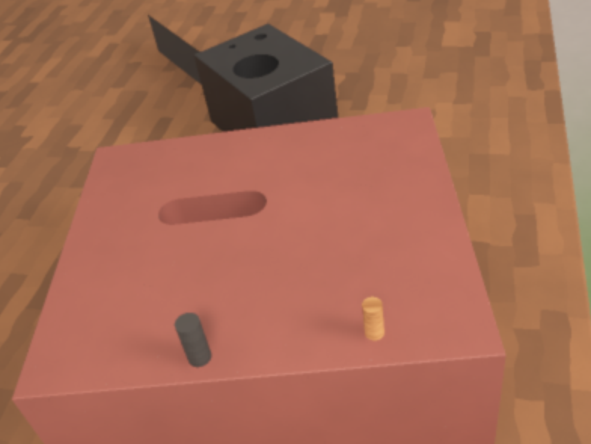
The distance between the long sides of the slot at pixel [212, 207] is 0.022 meters.
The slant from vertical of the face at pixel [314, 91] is 0 degrees.
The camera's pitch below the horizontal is 42 degrees.
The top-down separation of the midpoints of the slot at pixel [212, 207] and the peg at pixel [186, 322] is 0.104 meters.
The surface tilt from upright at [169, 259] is 90 degrees.
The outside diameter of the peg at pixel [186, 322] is 0.011 meters.
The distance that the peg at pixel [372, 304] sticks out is 0.019 meters.
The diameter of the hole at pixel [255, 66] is 0.036 meters.
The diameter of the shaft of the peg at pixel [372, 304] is 0.009 meters.
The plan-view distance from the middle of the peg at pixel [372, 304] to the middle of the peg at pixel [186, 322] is 0.080 meters.
